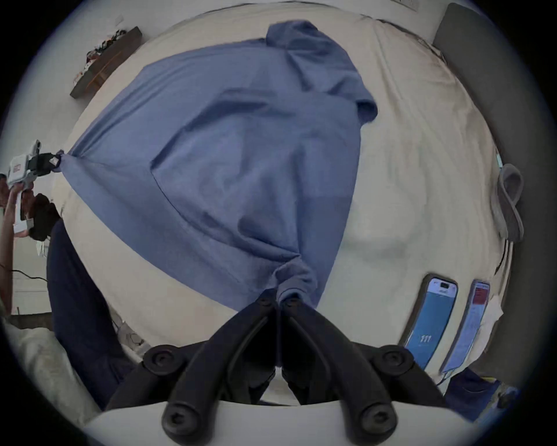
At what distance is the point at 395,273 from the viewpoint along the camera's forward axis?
140mm

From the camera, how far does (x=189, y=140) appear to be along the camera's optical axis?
135 millimetres

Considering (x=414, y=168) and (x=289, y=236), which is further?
(x=414, y=168)

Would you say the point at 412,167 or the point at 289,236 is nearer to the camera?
the point at 289,236

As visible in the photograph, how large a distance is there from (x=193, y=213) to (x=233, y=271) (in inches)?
2.40

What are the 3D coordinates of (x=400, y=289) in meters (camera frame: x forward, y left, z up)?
(0.141, -0.135, -0.073)

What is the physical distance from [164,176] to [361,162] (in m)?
0.198

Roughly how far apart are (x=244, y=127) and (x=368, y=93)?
0.163m

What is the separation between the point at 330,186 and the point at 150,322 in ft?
0.867

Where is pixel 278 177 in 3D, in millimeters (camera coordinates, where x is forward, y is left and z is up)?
(129, -1, 37)

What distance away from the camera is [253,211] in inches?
4.89

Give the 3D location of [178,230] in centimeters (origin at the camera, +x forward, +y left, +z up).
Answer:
(13.0, 8.8, -0.6)

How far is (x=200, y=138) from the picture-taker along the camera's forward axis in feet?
0.442

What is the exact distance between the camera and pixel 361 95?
0.142m

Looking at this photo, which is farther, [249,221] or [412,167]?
[412,167]

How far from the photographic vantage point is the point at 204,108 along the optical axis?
0.135 m

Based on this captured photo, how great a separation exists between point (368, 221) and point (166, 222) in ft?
0.621

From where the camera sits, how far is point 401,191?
141mm

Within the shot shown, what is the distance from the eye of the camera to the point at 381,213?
14.0 centimetres

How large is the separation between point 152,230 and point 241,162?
0.108 meters

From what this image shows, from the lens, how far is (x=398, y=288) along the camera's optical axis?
0.462 ft
